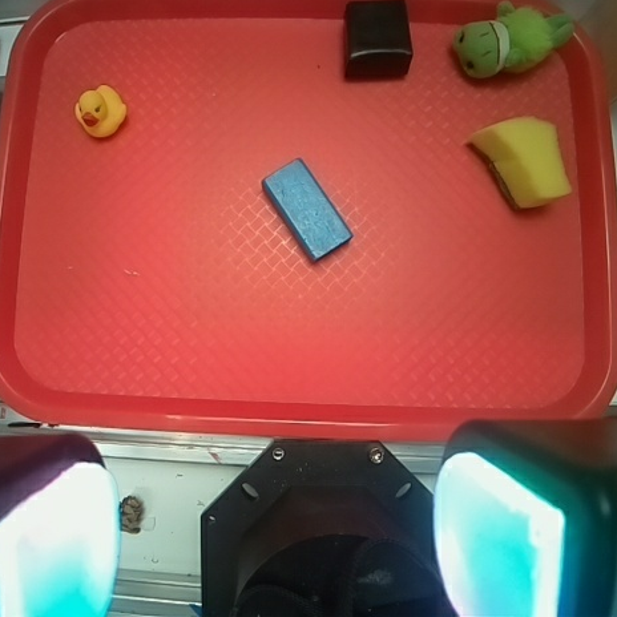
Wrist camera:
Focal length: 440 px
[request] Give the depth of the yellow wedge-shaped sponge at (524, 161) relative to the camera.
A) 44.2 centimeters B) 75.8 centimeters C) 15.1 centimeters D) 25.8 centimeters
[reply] D
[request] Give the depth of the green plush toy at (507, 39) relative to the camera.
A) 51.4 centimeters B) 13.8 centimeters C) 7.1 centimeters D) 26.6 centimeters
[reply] D
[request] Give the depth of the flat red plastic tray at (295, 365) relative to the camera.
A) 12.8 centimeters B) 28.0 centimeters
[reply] B
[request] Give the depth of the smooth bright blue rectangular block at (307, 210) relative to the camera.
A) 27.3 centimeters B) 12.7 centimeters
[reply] A
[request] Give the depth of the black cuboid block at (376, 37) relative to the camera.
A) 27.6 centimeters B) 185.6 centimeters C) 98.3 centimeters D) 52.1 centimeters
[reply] A
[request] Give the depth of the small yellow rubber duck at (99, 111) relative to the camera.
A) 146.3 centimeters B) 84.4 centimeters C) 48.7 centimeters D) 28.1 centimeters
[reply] D
